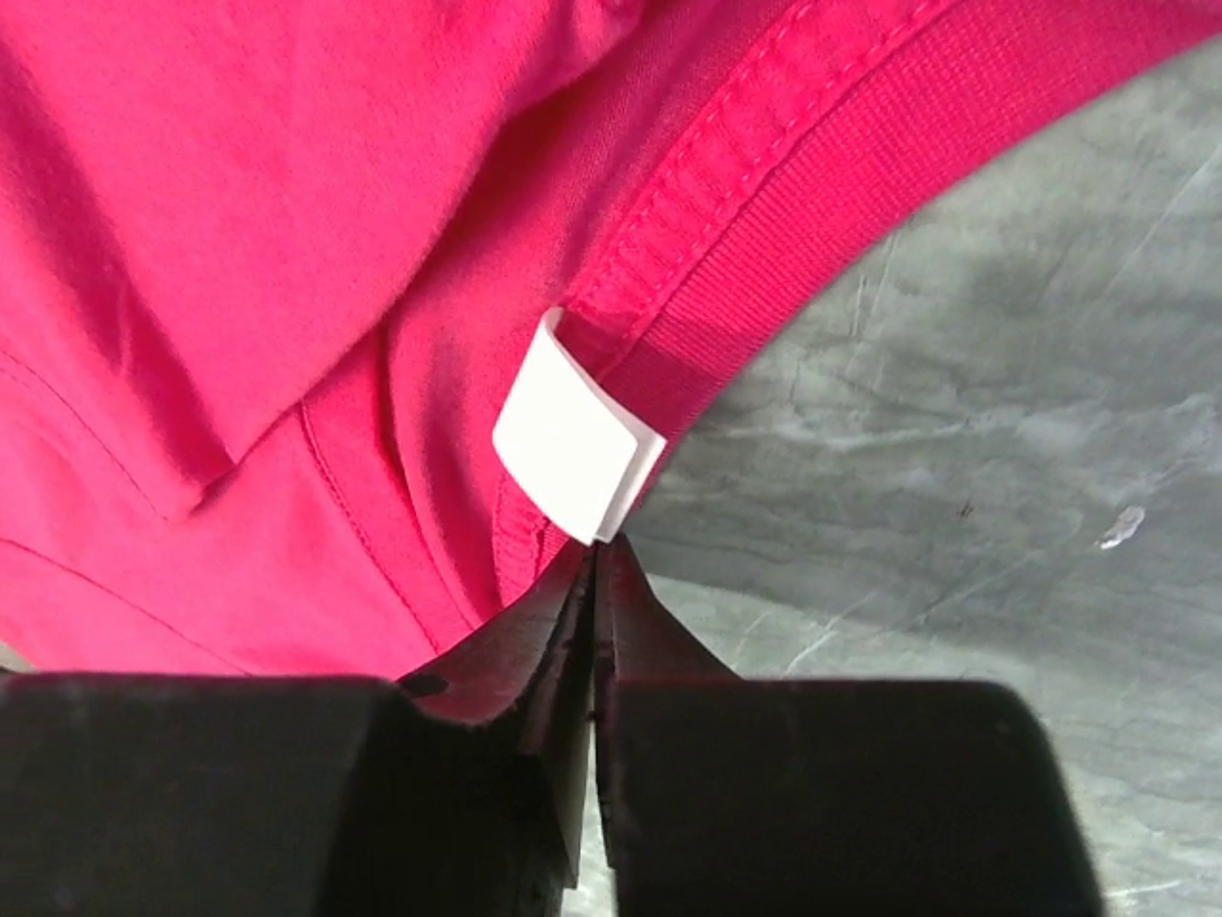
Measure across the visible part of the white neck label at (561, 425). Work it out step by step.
Real span: about 2.9 cm
Endpoints: (519, 373), (630, 510)
Span in the image = sqrt((630 - 519)^2 + (510 - 373)^2) = 176 px
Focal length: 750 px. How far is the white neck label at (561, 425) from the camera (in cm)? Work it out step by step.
Depth = focal length * real span / span in the image = 750 * 2.9 / 176 = 12.4 cm
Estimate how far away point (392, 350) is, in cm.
13.7
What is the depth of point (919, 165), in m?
0.086
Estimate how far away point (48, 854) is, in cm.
3.0
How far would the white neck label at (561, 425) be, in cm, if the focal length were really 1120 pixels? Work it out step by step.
Depth = focal length * real span / span in the image = 1120 * 2.9 / 176 = 18.5 cm
